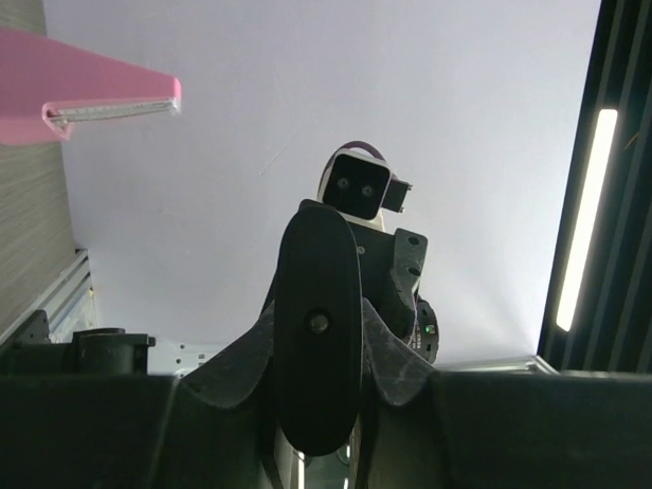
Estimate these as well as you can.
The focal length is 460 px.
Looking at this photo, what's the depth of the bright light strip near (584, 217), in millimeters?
2481mm

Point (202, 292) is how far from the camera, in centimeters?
83.9cm

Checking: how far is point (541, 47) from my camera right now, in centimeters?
81.7cm

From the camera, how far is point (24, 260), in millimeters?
567mm

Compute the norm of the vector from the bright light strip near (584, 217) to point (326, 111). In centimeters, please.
221.3cm

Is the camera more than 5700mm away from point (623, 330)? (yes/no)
No

